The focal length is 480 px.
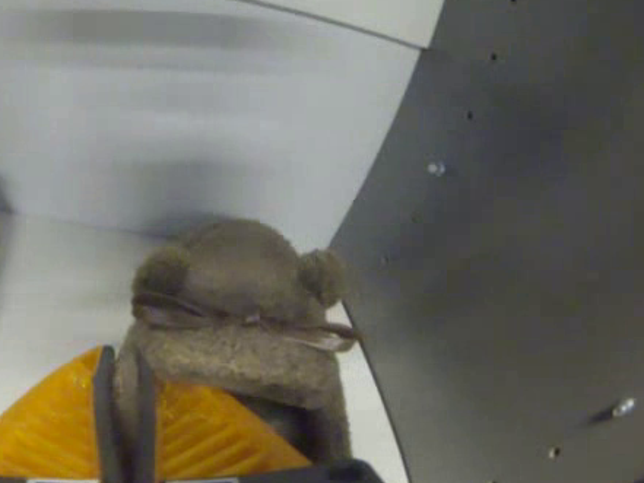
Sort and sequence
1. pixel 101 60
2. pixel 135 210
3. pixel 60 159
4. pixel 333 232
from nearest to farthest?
pixel 101 60, pixel 60 159, pixel 135 210, pixel 333 232

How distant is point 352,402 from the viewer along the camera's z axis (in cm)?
21.5

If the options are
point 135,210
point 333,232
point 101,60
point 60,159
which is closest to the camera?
point 101,60

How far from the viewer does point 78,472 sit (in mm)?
74

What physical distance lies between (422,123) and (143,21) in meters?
0.133

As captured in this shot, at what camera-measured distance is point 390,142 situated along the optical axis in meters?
0.234

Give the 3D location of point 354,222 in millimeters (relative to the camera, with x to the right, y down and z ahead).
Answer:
(17, -11, 257)

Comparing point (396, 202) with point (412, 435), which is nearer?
point (412, 435)

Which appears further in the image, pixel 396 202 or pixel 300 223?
pixel 300 223

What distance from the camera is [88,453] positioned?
0.081 meters

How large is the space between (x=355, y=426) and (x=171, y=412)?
12.1cm

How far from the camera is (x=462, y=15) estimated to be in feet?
0.601

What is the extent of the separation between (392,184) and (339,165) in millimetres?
32

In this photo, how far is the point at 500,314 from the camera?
160 millimetres

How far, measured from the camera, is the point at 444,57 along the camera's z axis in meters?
0.197

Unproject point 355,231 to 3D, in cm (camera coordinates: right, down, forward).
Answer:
(1.8, -0.6, 25.5)

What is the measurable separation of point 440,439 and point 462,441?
0.042 ft

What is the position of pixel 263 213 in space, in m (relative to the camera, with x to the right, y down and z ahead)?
(-0.031, -0.017, 0.253)

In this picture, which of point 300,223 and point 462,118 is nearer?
point 462,118

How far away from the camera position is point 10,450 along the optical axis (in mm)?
74

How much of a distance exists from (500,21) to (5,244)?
254 millimetres

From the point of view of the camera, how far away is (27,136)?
0.597 feet

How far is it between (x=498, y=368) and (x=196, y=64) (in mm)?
181
